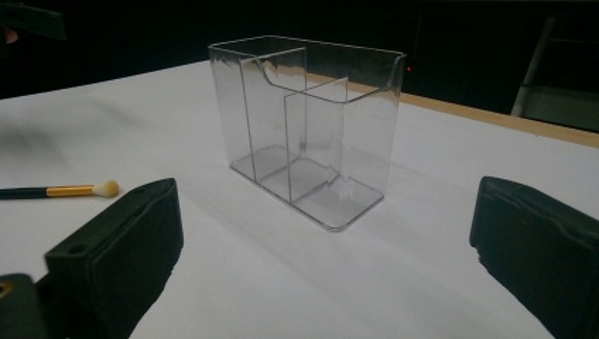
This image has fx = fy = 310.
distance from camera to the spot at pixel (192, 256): 18 centimetres
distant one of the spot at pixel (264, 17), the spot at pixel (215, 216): the spot at pixel (264, 17)
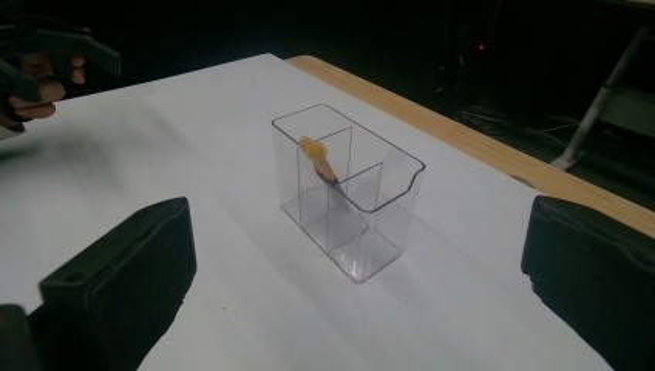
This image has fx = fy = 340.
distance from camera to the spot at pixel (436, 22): 154 centimetres
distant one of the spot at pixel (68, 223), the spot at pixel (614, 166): the spot at pixel (614, 166)
